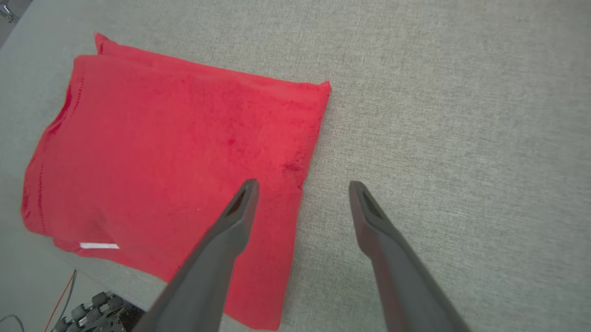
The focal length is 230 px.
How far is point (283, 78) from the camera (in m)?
0.18
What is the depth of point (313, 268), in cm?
14.8
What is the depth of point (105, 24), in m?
0.25
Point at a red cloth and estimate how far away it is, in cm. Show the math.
Position in the image: (173, 127)
Opposite edges: (147, 272), (192, 63)
Size in the image = √((192 - 147)² + (272 - 63)²) = 214 px
Actual size ≈ 16.0 cm
Depth = focal length · actual size / size in the image = 230 · 16.0 / 214 = 17.2 cm
